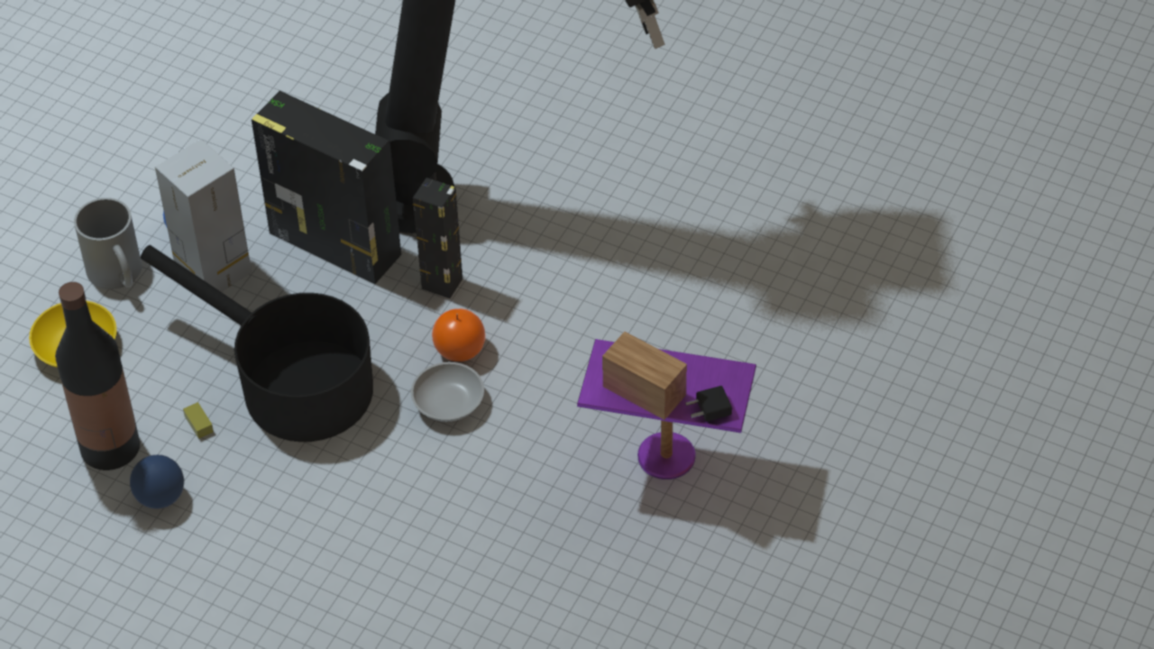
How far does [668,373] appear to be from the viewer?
3.204 metres

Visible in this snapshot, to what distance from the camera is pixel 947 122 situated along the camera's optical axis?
374.6 centimetres

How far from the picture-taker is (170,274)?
344.8 centimetres

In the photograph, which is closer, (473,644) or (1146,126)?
(473,644)

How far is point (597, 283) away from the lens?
3570mm

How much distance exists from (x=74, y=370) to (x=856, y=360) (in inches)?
38.99

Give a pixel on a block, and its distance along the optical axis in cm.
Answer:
(198, 420), 341.6 cm

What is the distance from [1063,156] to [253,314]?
3.707ft

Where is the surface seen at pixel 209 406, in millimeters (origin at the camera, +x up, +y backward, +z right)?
(-104, -3451, -468)

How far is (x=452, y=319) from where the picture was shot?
3.453 meters

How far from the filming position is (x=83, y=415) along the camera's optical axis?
10.848 ft

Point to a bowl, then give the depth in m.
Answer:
(447, 391), 3.453 m

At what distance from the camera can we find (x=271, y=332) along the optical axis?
3.474 meters

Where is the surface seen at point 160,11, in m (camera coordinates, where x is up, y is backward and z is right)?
(0.454, -3.919, -0.604)

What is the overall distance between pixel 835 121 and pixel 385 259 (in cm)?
66.6

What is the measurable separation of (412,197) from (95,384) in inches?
21.97

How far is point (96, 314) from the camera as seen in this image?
353.1cm

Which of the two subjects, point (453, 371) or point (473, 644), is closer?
point (473, 644)
